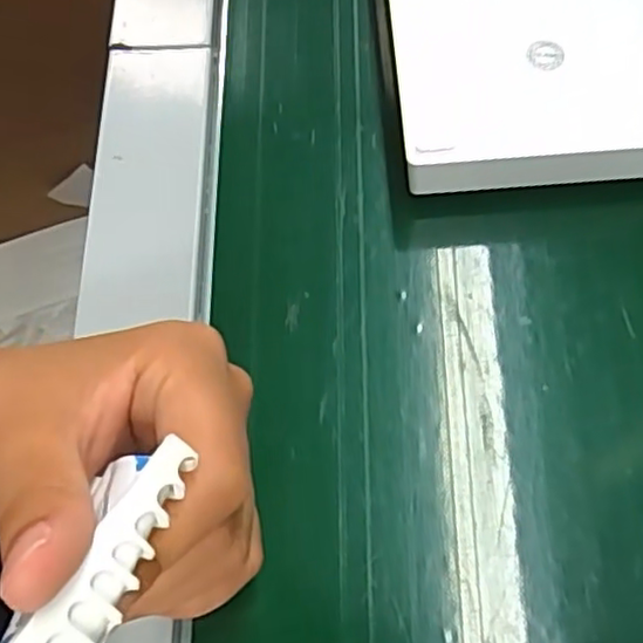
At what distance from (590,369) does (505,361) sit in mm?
28

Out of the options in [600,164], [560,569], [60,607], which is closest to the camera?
[60,607]

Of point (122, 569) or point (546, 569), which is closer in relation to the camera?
point (122, 569)

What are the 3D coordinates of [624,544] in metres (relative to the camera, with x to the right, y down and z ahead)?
(0.090, 0.066, 0.219)

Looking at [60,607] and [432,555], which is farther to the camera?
[432,555]

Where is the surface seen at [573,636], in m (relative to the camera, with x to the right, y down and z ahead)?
(0.071, 0.089, 0.209)

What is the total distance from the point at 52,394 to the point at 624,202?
0.668 ft

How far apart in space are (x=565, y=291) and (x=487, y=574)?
0.318 feet

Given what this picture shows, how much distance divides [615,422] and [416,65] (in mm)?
133

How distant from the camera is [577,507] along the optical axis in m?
0.223

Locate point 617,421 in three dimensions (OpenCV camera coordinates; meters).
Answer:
(0.093, 0.031, 0.232)

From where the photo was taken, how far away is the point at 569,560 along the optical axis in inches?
8.57

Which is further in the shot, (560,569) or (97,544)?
(560,569)

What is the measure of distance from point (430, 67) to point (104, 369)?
0.489ft

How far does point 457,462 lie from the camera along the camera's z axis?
0.232 m

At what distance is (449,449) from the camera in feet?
0.767

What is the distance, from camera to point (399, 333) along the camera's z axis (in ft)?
0.818

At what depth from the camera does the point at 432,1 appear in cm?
26.2

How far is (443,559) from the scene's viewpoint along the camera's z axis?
220 millimetres

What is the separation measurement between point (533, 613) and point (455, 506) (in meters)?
0.037

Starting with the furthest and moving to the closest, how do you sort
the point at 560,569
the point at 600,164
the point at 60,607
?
the point at 600,164 → the point at 560,569 → the point at 60,607

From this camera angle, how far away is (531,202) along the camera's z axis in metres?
0.271

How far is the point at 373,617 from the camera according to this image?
0.217m
